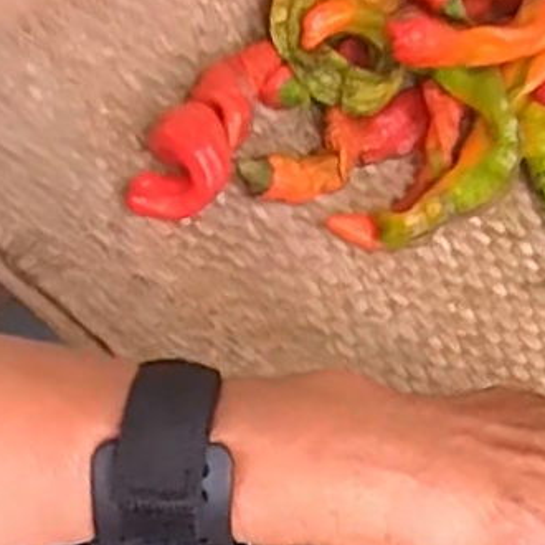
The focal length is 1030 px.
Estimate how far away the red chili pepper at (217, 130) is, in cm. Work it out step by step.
Opposite edges: (261, 40), (150, 217)
Physical span ≈ 9.1 cm
Span in pixels = √((261 − 150)² + (217 − 40)²) = 209 px
Depth = focal length × physical span ÷ span in pixels = 1030 × 9.1 ÷ 209 = 44.8 cm
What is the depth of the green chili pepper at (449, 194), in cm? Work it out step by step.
Opposite edges: (500, 69), (367, 249)
Physical span ≈ 10.1 cm
Span in pixels = √((500 − 367)² + (249 − 69)²) = 224 px
Depth = focal length × physical span ÷ span in pixels = 1030 × 10.1 ÷ 224 = 46.4 cm
